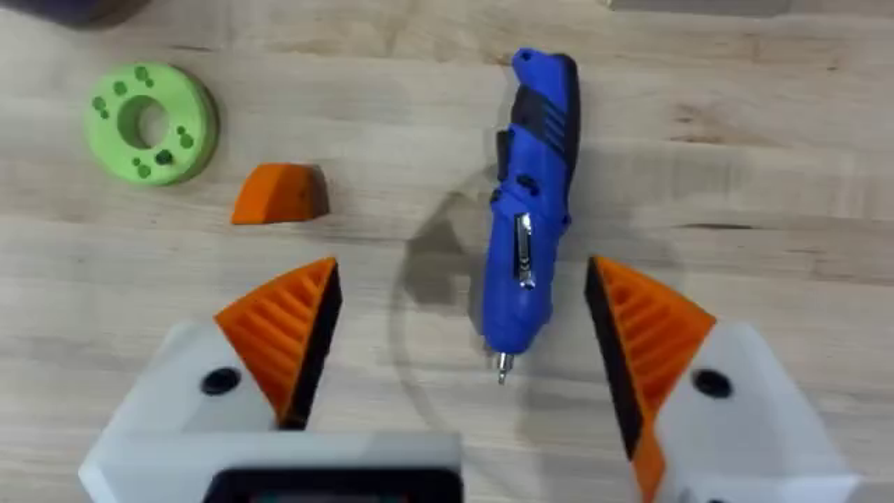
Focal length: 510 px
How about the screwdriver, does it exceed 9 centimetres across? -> no
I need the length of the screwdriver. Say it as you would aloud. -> twenty centimetres
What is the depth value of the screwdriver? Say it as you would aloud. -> thirty-three centimetres
